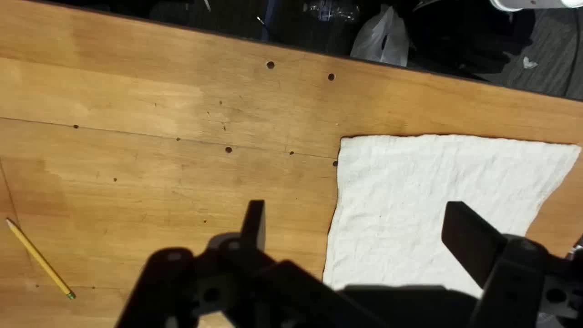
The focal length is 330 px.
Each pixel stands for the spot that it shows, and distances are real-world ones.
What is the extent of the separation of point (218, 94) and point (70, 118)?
197mm

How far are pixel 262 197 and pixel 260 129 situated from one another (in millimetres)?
118

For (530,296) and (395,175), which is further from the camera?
(395,175)

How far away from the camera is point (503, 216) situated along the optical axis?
59.6 cm

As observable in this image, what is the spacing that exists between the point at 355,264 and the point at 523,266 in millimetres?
556

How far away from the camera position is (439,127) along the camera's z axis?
1.622 ft

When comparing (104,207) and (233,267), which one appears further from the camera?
(104,207)

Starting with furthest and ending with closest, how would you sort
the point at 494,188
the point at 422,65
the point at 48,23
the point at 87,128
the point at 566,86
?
1. the point at 566,86
2. the point at 422,65
3. the point at 494,188
4. the point at 87,128
5. the point at 48,23

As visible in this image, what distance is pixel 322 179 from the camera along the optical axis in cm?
52.3

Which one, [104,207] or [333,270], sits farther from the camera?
[333,270]

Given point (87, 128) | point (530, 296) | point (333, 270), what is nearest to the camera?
point (530, 296)

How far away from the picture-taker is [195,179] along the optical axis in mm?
505

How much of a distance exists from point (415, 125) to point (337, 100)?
0.412 feet

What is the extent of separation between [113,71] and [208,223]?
0.873 ft

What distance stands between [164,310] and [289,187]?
0.440m

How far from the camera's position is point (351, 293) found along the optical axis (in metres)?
0.097

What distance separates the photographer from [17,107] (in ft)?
1.399

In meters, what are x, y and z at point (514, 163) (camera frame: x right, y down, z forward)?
(0.356, -0.002, 0.537)

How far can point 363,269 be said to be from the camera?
2.087 ft

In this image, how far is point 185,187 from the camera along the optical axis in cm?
51.2

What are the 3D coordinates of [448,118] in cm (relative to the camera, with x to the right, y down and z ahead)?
(22.8, -6.9, 48.9)

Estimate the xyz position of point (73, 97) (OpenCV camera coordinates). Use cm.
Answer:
(-28.1, -8.7, 42.8)

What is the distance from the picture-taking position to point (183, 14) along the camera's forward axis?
3.788 ft
